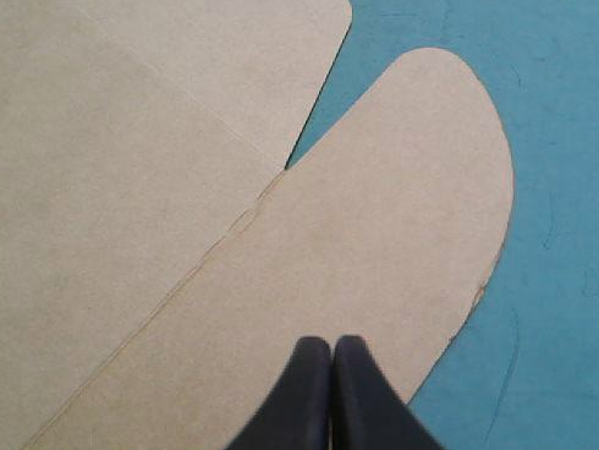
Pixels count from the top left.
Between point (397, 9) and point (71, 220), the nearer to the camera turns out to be point (71, 220).
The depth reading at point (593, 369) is 9 in.
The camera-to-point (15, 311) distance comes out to 9 in.
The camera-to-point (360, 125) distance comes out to 11 in.
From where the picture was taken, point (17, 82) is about 11 in away.
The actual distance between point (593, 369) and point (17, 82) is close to 11 in.
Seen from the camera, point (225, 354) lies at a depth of 9 in.
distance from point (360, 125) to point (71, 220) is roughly 5 in
